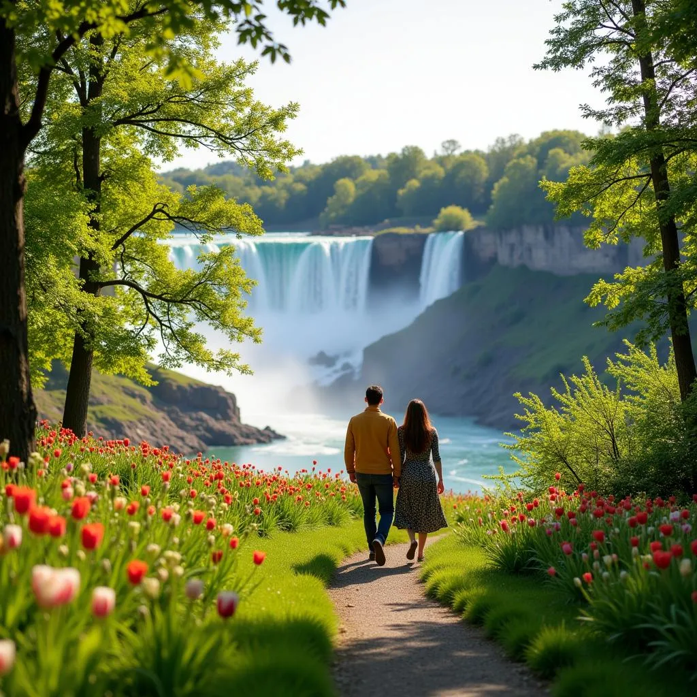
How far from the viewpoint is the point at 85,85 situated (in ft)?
51.4

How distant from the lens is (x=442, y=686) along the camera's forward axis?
17.7 ft

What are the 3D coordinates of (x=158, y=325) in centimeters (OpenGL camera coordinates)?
(-403, 50, -1698)

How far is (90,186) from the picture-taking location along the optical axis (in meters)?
15.8

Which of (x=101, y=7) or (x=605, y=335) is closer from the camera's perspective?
(x=101, y=7)

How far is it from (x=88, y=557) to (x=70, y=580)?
120 cm

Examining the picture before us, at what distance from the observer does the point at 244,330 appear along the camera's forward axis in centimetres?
1661

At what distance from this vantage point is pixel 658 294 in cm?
1240

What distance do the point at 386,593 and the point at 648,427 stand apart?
6002 millimetres

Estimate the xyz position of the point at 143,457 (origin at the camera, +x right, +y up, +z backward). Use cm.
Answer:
(-285, -152, -1114)

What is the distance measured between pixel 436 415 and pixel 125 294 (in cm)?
6388

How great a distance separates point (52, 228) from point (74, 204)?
65 centimetres

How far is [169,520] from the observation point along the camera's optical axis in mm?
5324

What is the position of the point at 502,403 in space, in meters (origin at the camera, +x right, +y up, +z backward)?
(14.36, -5.17, -74.62)

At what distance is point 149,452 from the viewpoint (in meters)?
11.1

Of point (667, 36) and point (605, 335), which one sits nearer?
point (667, 36)

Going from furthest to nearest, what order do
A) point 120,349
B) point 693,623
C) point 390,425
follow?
point 120,349 → point 390,425 → point 693,623

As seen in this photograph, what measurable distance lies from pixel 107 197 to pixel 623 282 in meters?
10.2

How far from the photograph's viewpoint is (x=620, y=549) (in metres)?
6.64

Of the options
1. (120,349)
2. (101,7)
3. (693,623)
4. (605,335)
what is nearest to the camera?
(693,623)

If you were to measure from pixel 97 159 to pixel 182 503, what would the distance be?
1097 centimetres

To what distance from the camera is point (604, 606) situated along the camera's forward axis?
5.63 metres

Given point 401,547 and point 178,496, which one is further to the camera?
point 401,547
